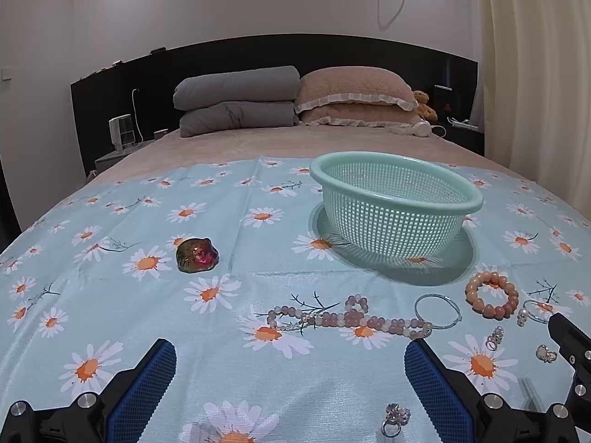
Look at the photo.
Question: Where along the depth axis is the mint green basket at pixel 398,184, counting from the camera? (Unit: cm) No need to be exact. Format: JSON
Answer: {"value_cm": 39}

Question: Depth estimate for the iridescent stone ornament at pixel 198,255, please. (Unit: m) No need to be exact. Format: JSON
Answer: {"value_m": 0.28}

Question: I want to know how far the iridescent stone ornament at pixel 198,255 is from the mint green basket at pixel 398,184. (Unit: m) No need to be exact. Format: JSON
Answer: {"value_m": 0.30}

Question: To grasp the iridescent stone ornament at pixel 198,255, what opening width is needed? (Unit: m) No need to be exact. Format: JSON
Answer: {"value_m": 0.05}

